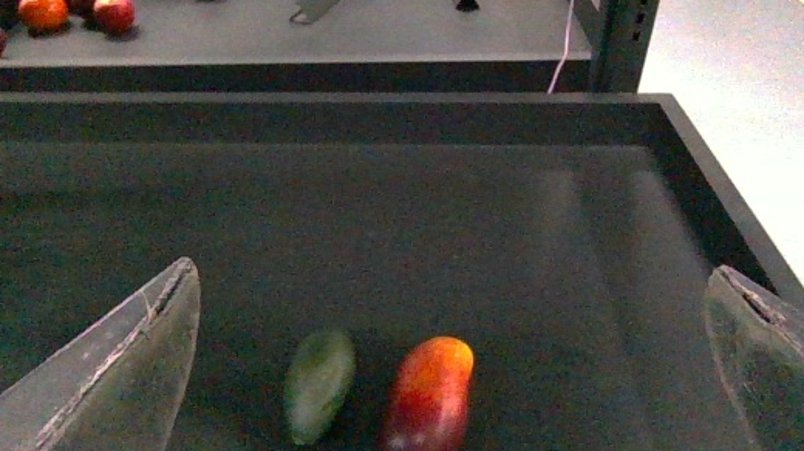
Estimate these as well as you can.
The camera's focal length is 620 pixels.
lateral delta fingertips to the dark green avocado
Round it. Don't use digits.
=> Left: seven centimetres
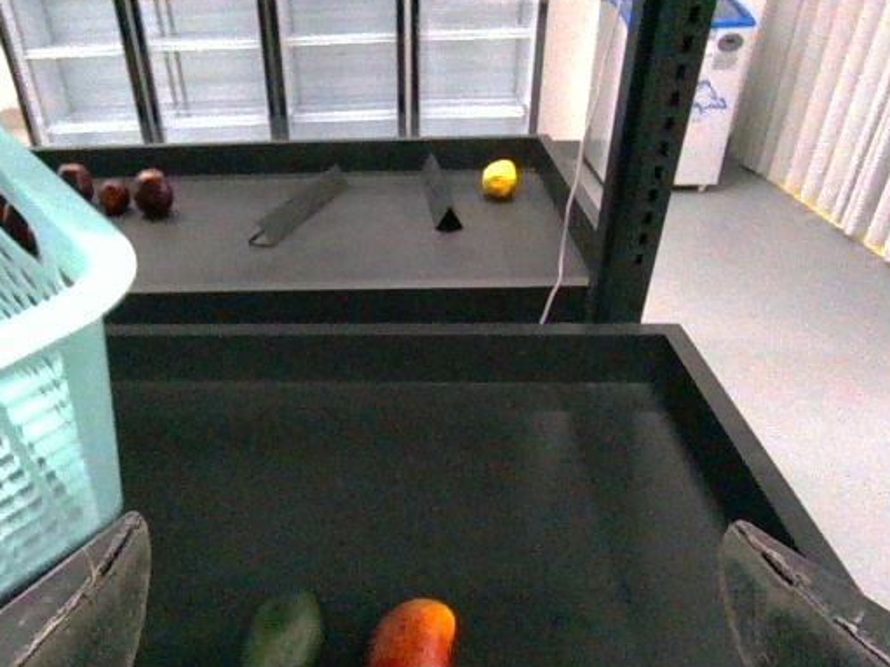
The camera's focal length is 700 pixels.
lateral delta fingertips to the avocado
Round it. Don't use digits.
=> Left: eight centimetres
